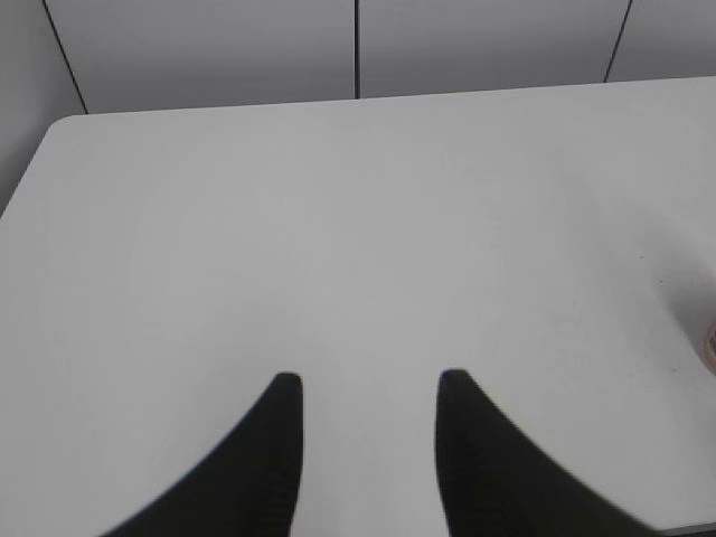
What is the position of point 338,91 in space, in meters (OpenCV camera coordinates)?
(-0.029, -0.203, 0.688)

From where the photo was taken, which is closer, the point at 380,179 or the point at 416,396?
the point at 416,396

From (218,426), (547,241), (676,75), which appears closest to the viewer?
(218,426)

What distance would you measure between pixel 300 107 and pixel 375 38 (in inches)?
5.14

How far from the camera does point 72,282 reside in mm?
424

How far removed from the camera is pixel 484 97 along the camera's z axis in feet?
2.06

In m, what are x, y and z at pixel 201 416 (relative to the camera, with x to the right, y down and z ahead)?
(-0.100, 0.102, 0.345)

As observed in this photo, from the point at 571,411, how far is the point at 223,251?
0.28 metres

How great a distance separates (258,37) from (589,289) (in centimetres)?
45.3

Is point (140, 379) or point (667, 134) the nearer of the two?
point (140, 379)

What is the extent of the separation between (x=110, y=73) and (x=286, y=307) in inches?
16.40

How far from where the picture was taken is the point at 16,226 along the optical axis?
466 millimetres

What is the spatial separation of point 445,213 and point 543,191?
97mm

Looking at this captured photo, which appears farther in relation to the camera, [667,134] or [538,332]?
[667,134]

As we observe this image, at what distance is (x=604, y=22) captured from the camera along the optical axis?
2.196 feet

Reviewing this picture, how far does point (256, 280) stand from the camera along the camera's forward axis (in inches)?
16.76

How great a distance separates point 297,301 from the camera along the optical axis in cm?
41.1

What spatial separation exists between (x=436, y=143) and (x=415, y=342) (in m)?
0.25

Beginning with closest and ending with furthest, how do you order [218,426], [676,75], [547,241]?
[218,426] → [547,241] → [676,75]

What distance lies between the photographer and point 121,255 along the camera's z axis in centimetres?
44.5

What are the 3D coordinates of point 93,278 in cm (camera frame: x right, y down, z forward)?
(-20.7, 1.9, 42.7)

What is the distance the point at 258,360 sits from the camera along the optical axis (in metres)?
0.37

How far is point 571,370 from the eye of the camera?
1.211 ft
